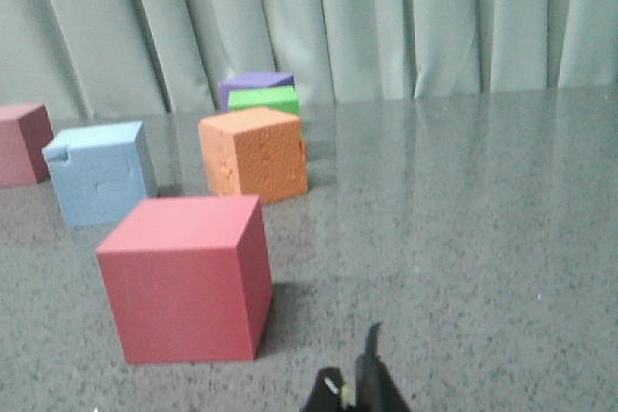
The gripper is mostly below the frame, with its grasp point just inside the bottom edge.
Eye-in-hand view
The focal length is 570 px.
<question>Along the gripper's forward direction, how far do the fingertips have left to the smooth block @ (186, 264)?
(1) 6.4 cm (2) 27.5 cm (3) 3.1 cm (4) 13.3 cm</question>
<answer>(4)</answer>
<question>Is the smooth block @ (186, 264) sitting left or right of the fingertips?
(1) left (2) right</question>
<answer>(1)</answer>
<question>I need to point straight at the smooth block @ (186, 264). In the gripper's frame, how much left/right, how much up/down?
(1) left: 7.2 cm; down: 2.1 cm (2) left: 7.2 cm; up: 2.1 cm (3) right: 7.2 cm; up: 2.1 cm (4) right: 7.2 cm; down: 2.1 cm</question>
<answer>(1)</answer>
